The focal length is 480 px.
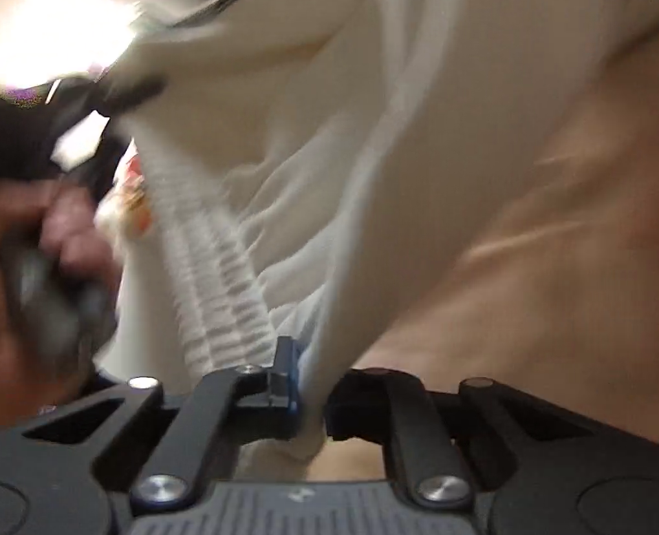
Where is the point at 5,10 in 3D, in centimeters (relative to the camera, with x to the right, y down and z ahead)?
(-134.1, -105.8, 146.0)

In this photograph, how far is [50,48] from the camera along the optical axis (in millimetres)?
1545

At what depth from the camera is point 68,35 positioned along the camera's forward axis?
1.587m

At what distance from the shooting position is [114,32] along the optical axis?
1.677 metres

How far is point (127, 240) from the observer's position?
5.285 feet

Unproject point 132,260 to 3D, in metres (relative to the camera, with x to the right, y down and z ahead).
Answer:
(-0.687, -0.021, 1.597)

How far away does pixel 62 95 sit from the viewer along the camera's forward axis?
28.5 cm

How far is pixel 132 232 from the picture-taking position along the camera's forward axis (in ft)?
5.162

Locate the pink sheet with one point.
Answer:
(652, 237)

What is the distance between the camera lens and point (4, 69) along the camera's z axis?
1.450 meters

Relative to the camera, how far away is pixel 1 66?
1445 mm
